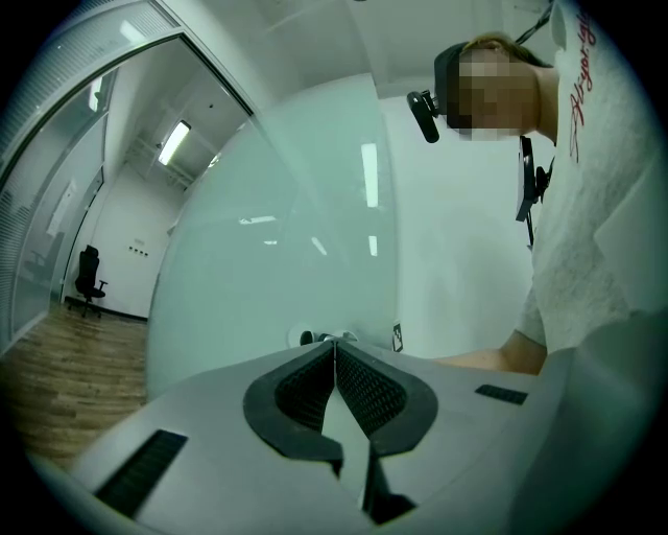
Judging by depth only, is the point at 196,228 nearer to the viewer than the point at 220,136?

Yes

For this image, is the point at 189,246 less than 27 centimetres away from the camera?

No

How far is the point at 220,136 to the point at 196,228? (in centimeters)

Around 59.9 centimetres, point to point.

